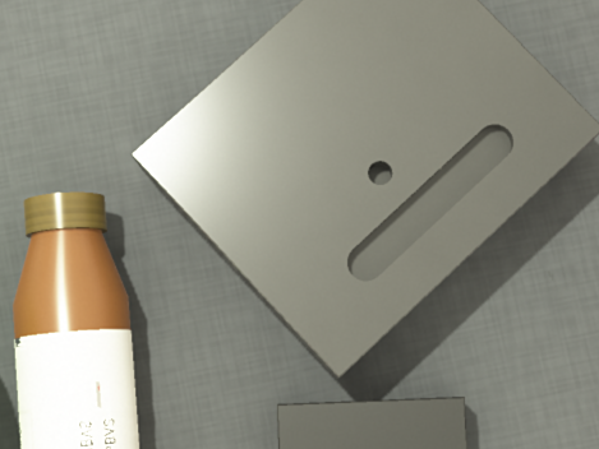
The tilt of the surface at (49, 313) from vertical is 78°.
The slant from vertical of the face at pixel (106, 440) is 54°.
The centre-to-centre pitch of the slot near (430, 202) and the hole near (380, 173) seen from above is 2.1 centimeters.
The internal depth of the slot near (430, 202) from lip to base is 0.6 centimeters.
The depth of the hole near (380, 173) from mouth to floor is 0.9 centimeters.
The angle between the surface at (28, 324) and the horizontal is 38°.
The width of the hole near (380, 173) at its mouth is 0.9 centimeters.
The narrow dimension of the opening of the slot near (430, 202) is 1.3 centimeters.
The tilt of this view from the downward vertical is 8°.
